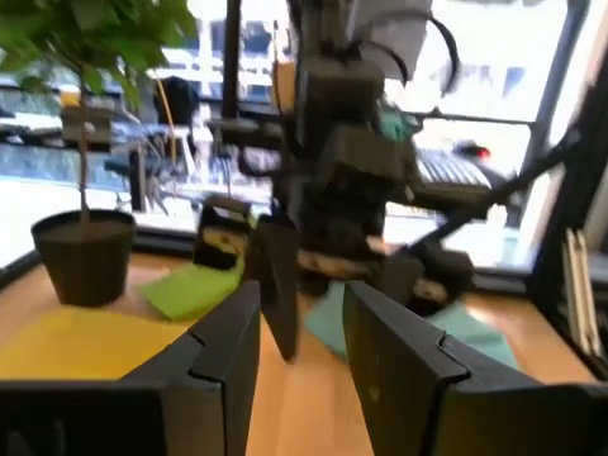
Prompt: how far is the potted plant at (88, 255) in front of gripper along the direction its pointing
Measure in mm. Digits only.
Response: 324

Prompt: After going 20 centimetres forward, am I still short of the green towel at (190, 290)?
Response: yes

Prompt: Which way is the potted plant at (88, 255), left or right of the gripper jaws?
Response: left

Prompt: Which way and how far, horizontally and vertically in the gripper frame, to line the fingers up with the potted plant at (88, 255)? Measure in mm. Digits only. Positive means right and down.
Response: -212, 126

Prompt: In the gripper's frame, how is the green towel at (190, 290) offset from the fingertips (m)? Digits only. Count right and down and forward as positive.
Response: -0.105, 0.184, 0.350

